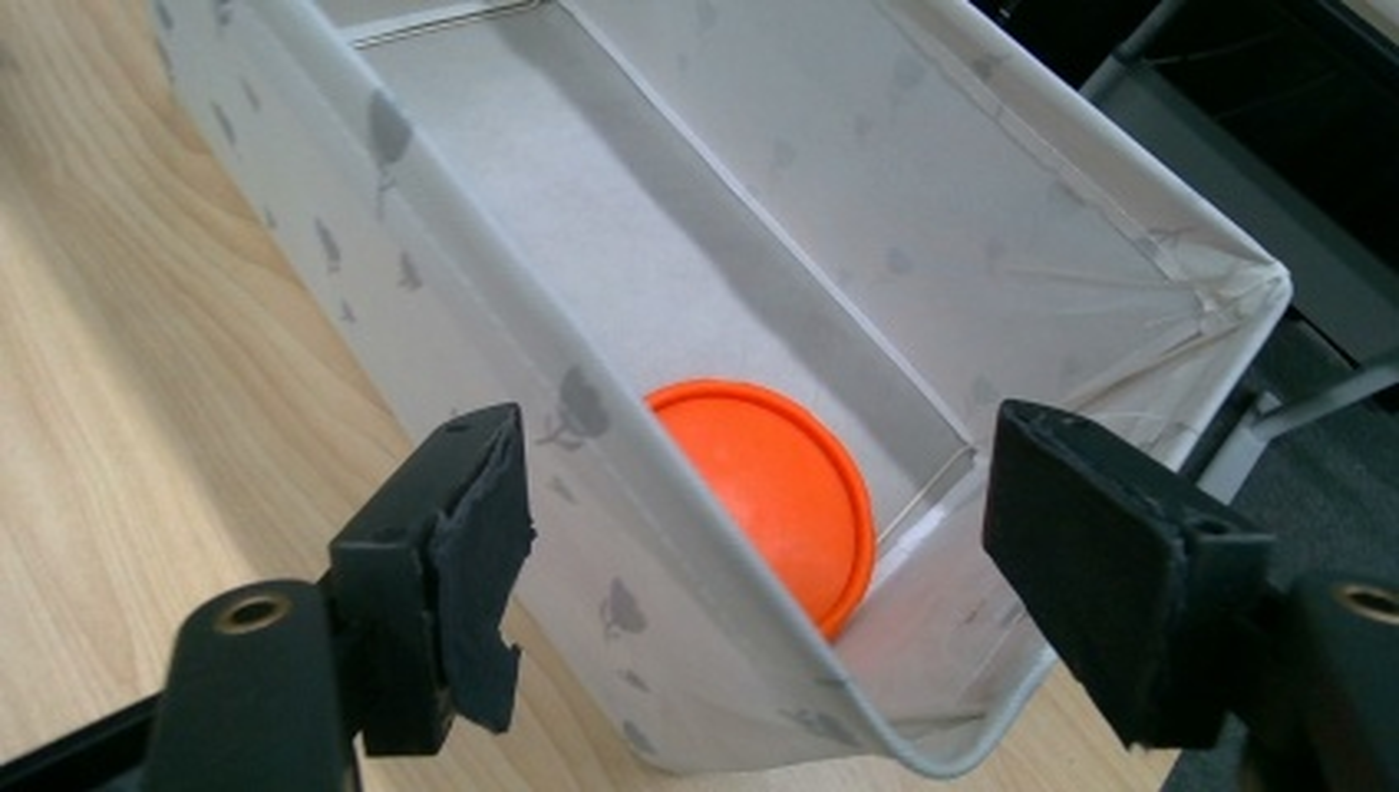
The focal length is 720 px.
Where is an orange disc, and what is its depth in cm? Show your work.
Location: (760, 493)
Endpoints: (710, 380), (867, 584)
Apparent span = sqrt((867 - 710)^2 + (584 - 380)^2) = 257 px
Real span: about 12.5 cm
Depth = focal length * real span / apparent span = 720 * 12.5 / 257 = 35.0 cm
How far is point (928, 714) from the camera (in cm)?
19.2
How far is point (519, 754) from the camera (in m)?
0.299
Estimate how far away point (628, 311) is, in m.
0.423
